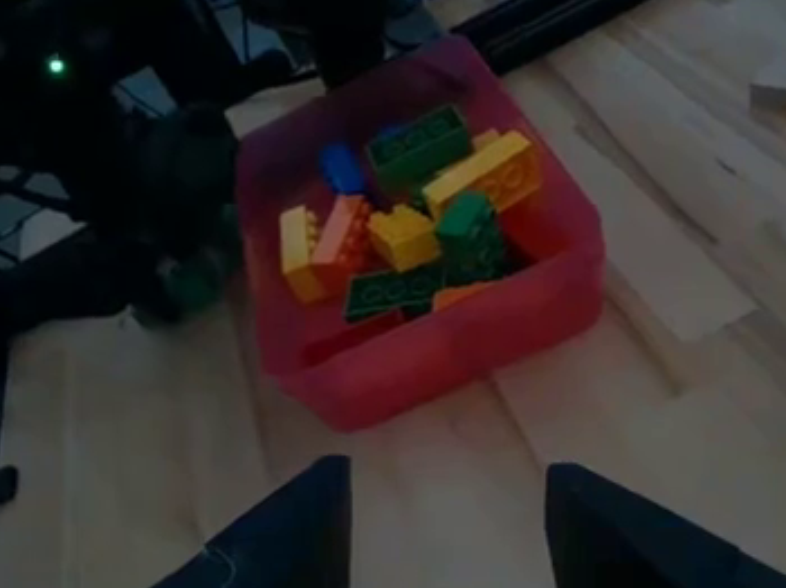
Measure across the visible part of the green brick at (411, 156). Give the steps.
Physical size ≈ 6.4 cm
Edges: (376, 174), (466, 129)
Apparent size = sqrt((466 - 376)^2 + (174 - 129)^2) = 101 px
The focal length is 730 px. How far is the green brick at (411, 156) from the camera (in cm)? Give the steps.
Depth = focal length * physical size / apparent size = 730 * 6.4 / 101 = 46.3 cm
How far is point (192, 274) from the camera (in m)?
0.518
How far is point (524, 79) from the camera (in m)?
0.564
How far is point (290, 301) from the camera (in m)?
0.458
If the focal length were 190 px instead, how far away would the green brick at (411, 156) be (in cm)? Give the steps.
Depth = focal length * physical size / apparent size = 190 * 6.4 / 101 = 12.0 cm
